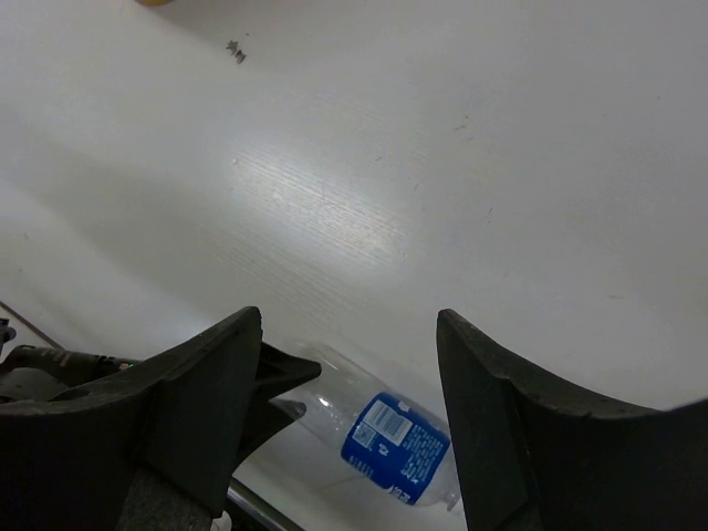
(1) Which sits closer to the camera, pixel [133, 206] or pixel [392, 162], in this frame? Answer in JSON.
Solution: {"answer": "pixel [392, 162]"}
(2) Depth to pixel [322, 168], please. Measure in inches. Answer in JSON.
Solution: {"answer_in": 17.0}
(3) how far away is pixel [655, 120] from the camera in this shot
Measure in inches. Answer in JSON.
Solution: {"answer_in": 14.2}
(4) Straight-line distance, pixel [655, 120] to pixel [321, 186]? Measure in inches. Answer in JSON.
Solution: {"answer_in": 11.8}
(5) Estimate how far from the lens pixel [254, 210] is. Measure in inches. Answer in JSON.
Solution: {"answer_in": 17.5}
